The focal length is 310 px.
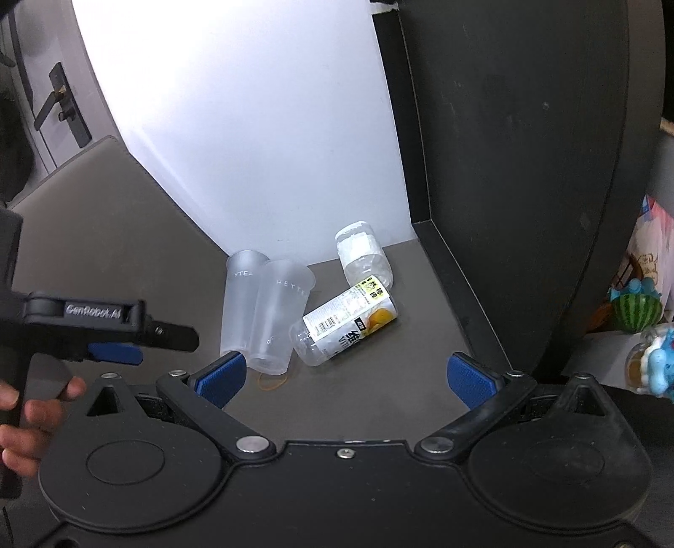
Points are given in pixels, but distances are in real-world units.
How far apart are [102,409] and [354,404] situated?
251 millimetres

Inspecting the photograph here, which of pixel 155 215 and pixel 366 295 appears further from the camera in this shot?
pixel 155 215

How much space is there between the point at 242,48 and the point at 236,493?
1.383 feet

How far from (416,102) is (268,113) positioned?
186 millimetres

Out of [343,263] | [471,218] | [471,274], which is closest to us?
[471,218]

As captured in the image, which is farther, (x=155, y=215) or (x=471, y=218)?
(x=155, y=215)

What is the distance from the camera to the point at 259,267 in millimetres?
446

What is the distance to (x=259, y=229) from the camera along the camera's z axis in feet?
1.53

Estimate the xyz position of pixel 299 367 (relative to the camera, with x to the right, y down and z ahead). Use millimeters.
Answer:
(-52, 96, 344)

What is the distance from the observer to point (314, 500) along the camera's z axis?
44mm

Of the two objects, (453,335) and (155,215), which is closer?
(453,335)

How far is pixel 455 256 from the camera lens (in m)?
0.38

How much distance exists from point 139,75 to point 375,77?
1.081 feet

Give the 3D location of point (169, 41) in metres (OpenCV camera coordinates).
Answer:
(-0.231, -0.316, 0.271)

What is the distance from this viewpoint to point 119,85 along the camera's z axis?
301 mm

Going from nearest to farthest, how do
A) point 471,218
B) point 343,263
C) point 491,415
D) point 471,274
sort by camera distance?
point 491,415 < point 471,218 < point 471,274 < point 343,263

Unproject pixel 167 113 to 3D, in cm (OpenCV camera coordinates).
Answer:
(-25.1, -23.6, 34.2)

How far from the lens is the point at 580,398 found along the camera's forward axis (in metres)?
0.07

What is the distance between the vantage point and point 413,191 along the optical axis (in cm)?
40.8

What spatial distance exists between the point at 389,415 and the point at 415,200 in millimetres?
284

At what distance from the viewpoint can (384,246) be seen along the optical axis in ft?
1.58

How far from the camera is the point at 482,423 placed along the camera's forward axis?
0.207ft

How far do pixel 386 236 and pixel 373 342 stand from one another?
192 mm
